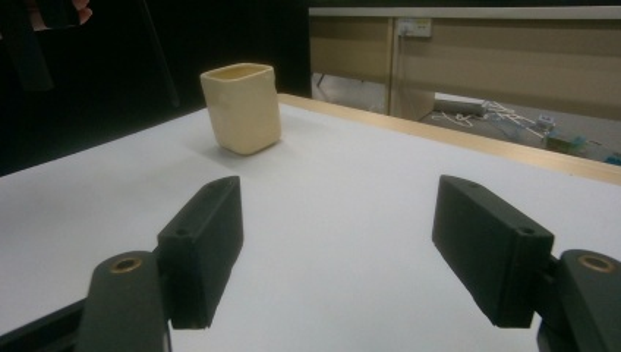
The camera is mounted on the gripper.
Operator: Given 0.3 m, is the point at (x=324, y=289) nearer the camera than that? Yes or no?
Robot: Yes
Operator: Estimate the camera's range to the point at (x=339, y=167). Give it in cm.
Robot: 40.1
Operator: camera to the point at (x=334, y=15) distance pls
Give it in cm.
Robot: 166.6
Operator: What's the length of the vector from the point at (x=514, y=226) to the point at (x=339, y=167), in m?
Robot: 0.332
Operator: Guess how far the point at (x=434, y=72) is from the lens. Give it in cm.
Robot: 153.4
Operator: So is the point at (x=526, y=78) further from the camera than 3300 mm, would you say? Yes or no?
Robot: No
